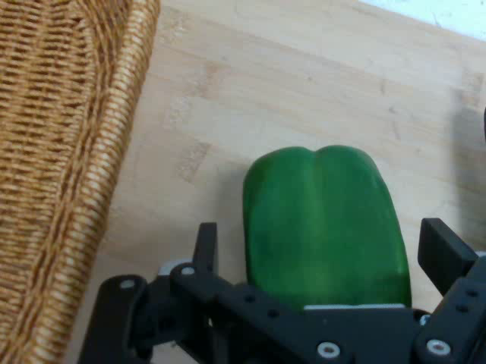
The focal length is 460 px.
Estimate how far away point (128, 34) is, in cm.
23.7
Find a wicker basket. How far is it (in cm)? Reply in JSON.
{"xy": [61, 152], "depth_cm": 23.3}
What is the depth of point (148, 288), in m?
0.13
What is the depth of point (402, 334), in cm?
10.6
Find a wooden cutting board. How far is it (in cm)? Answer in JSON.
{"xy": [266, 91], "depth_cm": 25.3}
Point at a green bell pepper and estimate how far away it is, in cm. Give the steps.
Pixel: (323, 220)
Edge pixels: (245, 230), (397, 224)
Size in the image = √((397 - 245)² + (230 - 224)²) = 152 px
Physical size ≈ 5.9 cm
Distance = focal length · physical size / size in the image = 460 · 5.9 / 152 = 17.9 cm
